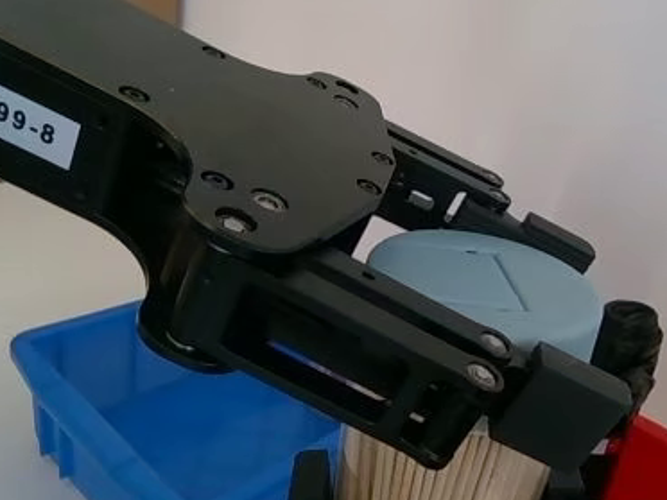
Of the surface at [382, 101] and the surface at [246, 201], the camera is farther from the surface at [382, 101].
Of the surface at [137, 239] and the surface at [576, 138], the camera is farther from the surface at [576, 138].
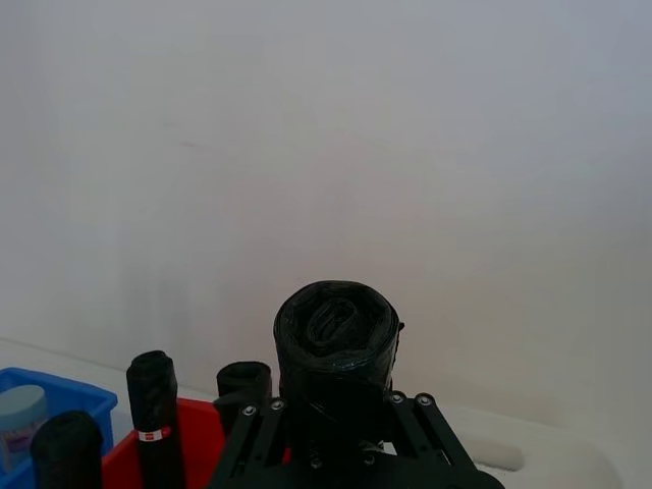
Of the surface at [356, 250] and the surface at [227, 377], the camera is farther from the surface at [356, 250].
Of the surface at [326, 183] and the surface at [75, 183], the camera is farther from the surface at [75, 183].
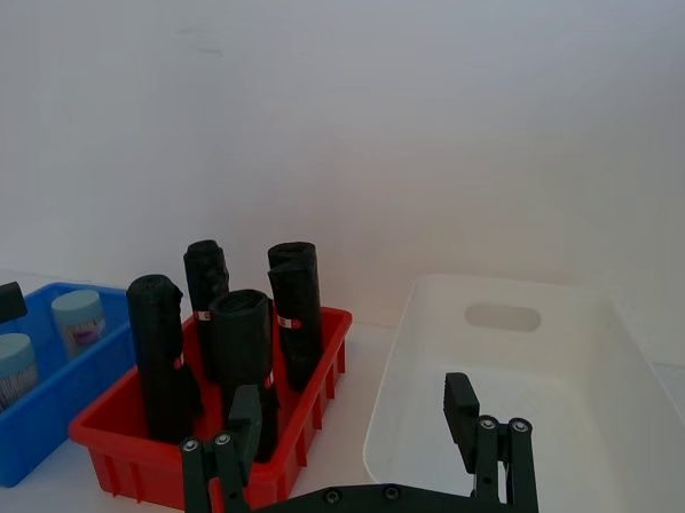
Of the surface at [440, 244] and the surface at [585, 141], the camera is farther from the surface at [440, 244].
Of the surface at [349, 206] and the surface at [459, 96], the camera is farther from the surface at [349, 206].
